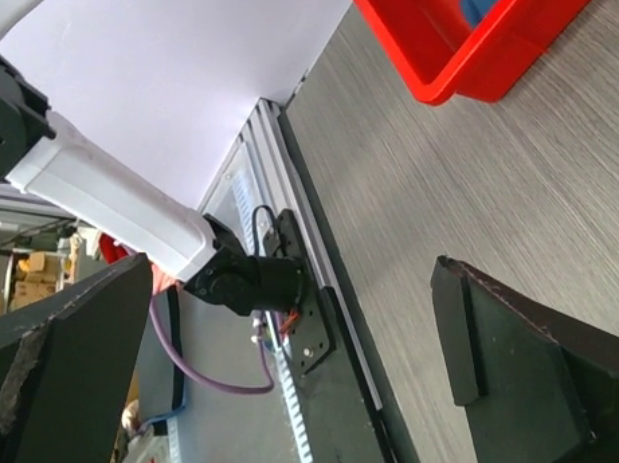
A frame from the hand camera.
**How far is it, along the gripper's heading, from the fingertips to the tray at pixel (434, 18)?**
376 millimeters

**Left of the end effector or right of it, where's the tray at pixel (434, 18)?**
right

